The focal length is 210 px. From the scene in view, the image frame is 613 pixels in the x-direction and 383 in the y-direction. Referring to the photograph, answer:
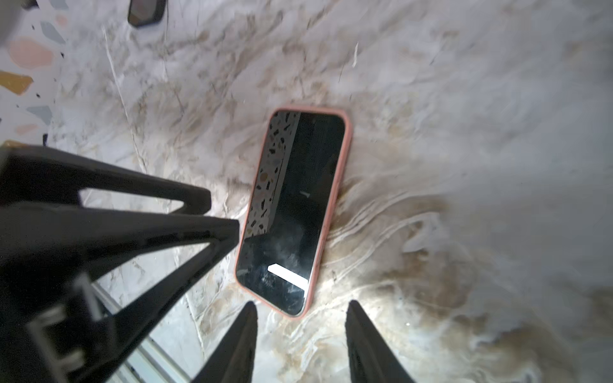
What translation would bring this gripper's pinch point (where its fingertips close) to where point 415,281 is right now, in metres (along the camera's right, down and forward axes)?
(0.073, 0.004, 0.043)

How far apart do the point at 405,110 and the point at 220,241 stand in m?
0.140

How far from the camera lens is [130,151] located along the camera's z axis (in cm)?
29.7

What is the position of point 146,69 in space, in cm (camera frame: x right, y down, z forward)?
(-21.6, -15.5, 29.6)

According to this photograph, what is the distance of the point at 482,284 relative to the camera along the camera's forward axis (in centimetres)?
12.2

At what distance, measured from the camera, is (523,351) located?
11.3cm

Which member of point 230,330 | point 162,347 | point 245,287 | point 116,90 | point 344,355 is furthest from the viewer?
point 116,90

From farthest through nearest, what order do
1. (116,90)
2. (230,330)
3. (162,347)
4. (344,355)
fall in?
1. (116,90)
2. (162,347)
3. (344,355)
4. (230,330)

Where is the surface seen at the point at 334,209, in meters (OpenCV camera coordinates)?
(0.024, 0.015, 0.166)

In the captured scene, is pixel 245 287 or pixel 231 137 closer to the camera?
pixel 245 287

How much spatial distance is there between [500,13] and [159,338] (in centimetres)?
39.5

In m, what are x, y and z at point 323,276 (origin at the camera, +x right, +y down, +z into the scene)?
(0.016, 0.062, 0.165)

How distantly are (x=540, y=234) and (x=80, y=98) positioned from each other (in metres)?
0.617

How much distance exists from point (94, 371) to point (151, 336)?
0.222 meters

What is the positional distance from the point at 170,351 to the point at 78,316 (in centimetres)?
21.3

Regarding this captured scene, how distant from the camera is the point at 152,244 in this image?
80 millimetres

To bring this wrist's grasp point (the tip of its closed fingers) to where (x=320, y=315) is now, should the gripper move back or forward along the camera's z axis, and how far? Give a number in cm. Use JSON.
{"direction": "forward", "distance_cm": 6.9}

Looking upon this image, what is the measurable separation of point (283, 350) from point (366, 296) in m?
0.084

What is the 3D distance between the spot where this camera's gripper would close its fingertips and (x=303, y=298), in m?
0.071

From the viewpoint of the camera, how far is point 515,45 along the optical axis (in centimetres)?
12.5

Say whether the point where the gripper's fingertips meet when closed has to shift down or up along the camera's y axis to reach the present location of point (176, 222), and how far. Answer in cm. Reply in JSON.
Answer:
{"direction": "up", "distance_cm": 3.8}

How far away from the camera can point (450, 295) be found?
129 millimetres

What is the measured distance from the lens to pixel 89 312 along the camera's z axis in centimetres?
7.3

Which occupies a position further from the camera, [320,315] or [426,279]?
[320,315]

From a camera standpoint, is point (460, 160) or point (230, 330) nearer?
point (230, 330)

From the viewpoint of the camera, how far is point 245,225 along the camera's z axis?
190 millimetres

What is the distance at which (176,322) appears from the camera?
23.0 centimetres
